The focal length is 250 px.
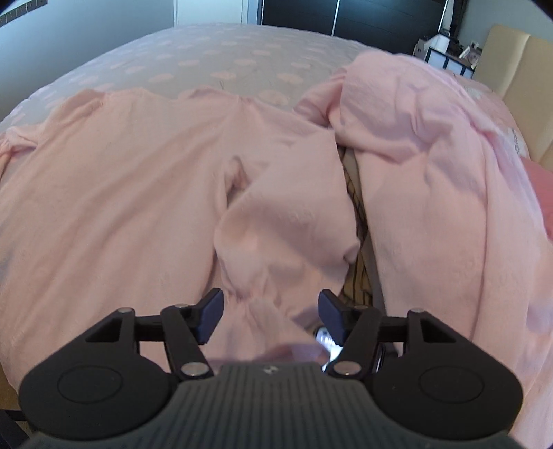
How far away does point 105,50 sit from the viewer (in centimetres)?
138.6

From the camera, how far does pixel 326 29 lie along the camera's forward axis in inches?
68.50

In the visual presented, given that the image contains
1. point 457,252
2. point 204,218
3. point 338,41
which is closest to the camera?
point 457,252

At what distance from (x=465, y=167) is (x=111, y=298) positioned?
336 millimetres

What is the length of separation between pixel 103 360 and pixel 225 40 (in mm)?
1161

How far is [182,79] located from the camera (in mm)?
531

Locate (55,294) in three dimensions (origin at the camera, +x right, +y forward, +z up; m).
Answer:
(-0.232, 0.199, -0.062)

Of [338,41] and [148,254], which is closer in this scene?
[148,254]

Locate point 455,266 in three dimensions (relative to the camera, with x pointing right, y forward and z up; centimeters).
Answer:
(12.6, 14.6, -2.1)

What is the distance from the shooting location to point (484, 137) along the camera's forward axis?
0.612 ft

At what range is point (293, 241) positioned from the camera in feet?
0.767

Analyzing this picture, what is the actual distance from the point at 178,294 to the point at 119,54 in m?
1.139

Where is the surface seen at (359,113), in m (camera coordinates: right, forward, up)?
(0.118, 0.309, 0.167)

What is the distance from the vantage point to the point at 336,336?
9.1cm

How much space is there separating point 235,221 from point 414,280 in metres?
0.164

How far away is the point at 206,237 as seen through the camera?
0.255 metres

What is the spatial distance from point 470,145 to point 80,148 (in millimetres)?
534

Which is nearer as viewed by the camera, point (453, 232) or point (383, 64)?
point (453, 232)

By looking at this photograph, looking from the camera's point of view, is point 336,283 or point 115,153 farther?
point 115,153

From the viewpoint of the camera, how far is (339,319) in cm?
9.1

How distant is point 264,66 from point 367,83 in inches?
18.11

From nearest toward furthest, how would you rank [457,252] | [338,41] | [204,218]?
[457,252] < [204,218] < [338,41]

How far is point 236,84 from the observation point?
0.522 metres
